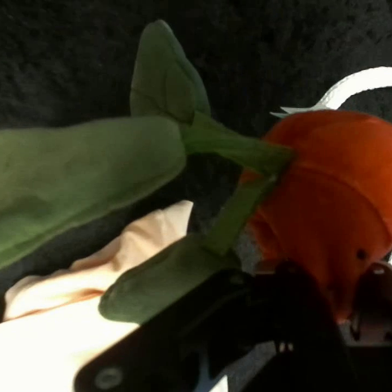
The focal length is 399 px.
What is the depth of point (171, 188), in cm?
27.9
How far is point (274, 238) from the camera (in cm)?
14.3
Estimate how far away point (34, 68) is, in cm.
22.5
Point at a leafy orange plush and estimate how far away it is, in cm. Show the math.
Pixel: (342, 168)
Endpoints: (284, 259), (378, 118)
Span in the image = sqrt((378 - 284)^2 + (259 - 118)^2) = 169 px
Real span ≈ 6.1 cm
Depth = focal length * real span / span in the image = 399 * 6.1 / 169 = 14.4 cm
